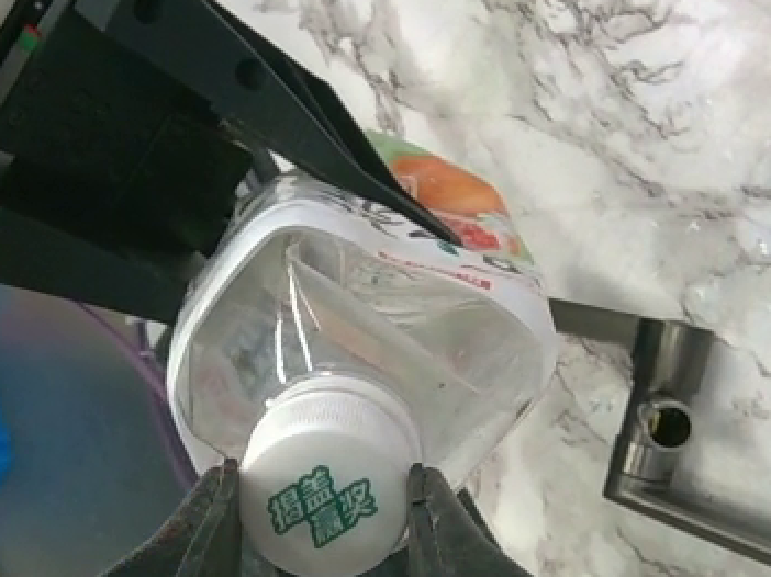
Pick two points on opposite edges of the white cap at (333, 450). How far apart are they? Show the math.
Real size: about 3.7 cm
Opposite edges: (304, 575), (350, 378)
Size in pixels = sqrt((350 - 304)^2 + (575 - 378)^2) = 202 px
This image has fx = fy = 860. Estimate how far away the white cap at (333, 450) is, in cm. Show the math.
Distance from the camera = focal length * real size / size in pixels = 860 * 3.7 / 202 = 15.8 cm
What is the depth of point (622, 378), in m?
0.407
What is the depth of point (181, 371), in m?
0.201
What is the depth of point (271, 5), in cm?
60.4
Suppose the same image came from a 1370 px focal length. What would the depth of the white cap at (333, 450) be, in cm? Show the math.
Distance from the camera = focal length * real size / size in pixels = 1370 * 3.7 / 202 = 25.1 cm
